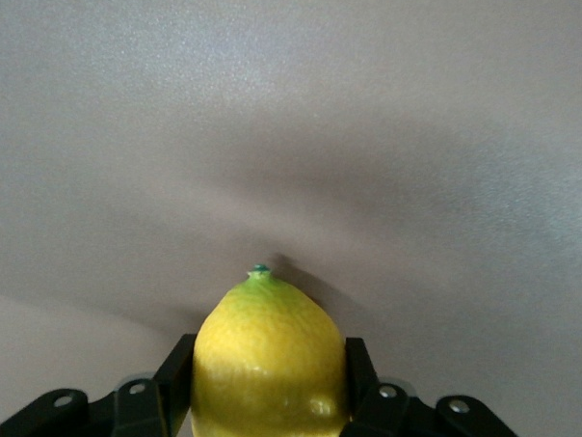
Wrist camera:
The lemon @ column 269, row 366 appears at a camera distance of 12 cm.
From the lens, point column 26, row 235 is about 17 cm away.
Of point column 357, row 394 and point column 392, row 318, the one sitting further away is point column 392, row 318.
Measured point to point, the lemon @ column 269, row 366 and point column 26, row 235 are 13 cm apart.
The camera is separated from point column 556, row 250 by 16 cm.
